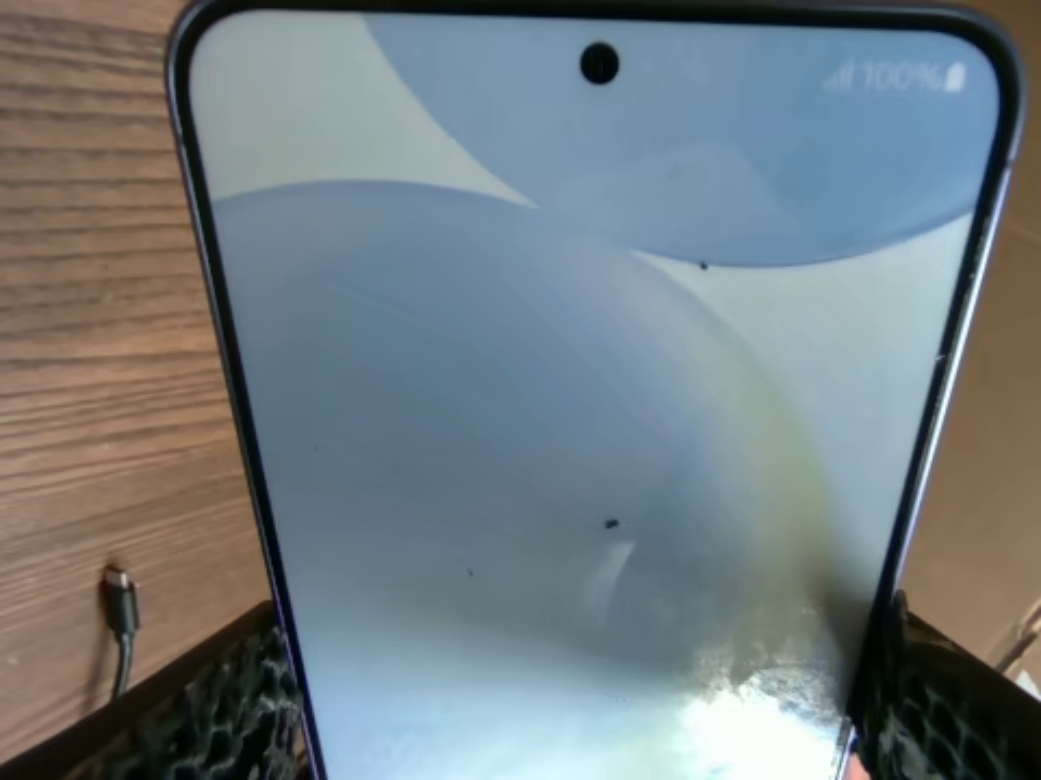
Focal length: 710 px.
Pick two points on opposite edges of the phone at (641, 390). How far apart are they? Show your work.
Real span ≈ 7.4 cm
Edge pixels: (230, 388), (948, 393)
Apparent span = √((948 − 230)² + (393 − 388)²) = 718 px
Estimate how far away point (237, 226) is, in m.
0.065
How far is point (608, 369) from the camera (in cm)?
7.2
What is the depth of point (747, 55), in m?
0.060
